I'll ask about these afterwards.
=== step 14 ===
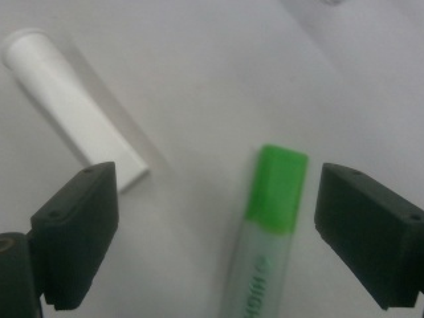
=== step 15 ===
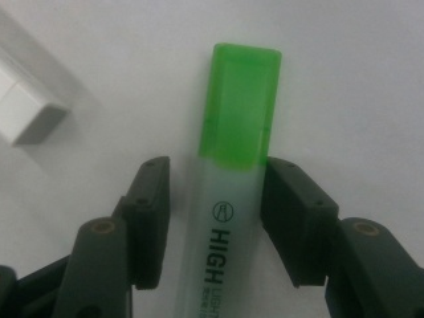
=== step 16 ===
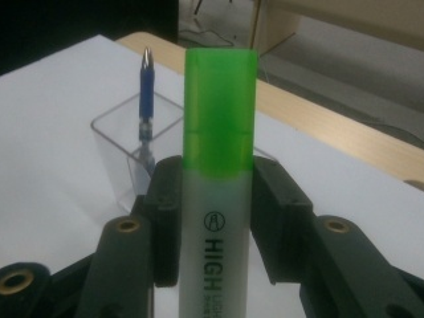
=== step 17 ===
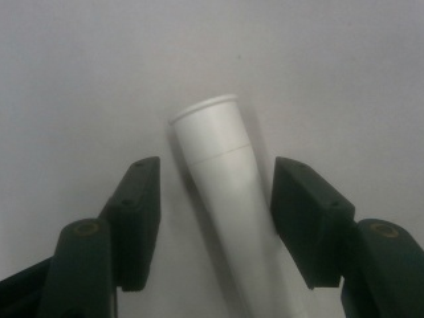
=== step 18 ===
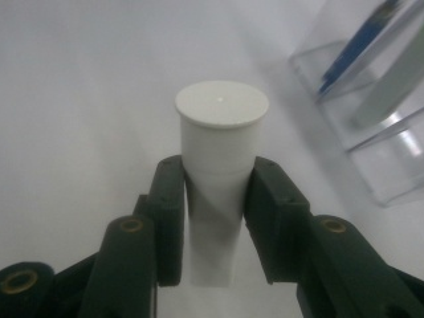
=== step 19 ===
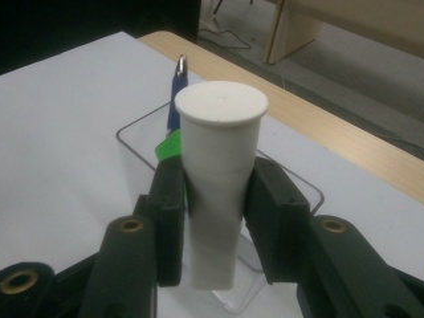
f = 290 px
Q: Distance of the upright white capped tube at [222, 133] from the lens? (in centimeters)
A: 7.2 centimetres.
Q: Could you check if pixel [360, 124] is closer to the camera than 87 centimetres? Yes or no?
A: No.
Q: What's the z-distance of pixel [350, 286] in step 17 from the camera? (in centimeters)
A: 6.7 centimetres.
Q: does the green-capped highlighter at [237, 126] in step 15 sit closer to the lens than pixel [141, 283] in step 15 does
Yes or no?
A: No.
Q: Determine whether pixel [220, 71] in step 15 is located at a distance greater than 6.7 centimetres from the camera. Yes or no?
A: Yes.
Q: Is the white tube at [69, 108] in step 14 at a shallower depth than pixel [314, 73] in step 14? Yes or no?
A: Yes.
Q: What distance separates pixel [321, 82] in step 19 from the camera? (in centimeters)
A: 171.0 centimetres.
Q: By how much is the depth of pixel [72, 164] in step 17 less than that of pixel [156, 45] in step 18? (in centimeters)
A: 9.0 centimetres.
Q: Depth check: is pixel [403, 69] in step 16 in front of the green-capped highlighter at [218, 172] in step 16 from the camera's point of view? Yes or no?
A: No.
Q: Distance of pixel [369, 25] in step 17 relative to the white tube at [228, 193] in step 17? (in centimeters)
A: 9.5 centimetres.
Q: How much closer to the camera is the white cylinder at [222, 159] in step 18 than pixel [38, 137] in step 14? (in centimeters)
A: 6.6 centimetres.
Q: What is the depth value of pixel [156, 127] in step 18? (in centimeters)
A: 18.4 centimetres.
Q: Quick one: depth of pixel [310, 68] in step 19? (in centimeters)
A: 181.0 centimetres.
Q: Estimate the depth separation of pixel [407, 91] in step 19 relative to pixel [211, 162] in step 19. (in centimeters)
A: 166.5 centimetres.
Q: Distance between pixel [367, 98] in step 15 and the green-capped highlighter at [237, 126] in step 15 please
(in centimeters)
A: 5.5 centimetres.
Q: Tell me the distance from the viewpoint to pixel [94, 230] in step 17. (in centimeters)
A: 6.4 centimetres.
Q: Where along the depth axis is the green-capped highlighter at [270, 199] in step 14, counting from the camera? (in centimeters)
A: 13.6 centimetres.
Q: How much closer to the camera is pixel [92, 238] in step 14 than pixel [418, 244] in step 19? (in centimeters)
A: 20.2 centimetres.
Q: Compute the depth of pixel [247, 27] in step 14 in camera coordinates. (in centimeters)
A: 16.9 centimetres.
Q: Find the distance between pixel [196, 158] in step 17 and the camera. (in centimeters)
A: 9.7 centimetres.
